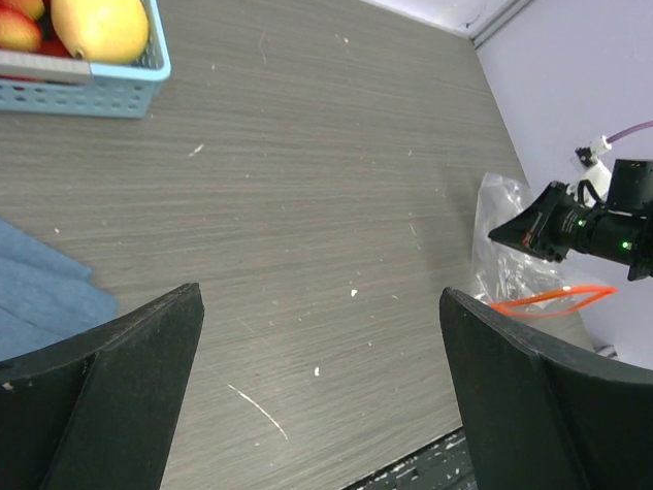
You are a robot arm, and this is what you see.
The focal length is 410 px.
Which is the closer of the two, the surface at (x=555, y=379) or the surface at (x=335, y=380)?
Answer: the surface at (x=555, y=379)
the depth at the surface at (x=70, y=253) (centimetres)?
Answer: 34.0 centimeters
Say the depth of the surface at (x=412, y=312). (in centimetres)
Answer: 52.7 centimeters
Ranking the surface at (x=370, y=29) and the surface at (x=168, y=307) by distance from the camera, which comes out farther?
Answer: the surface at (x=370, y=29)
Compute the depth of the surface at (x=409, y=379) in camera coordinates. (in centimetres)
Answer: 48.8 centimeters
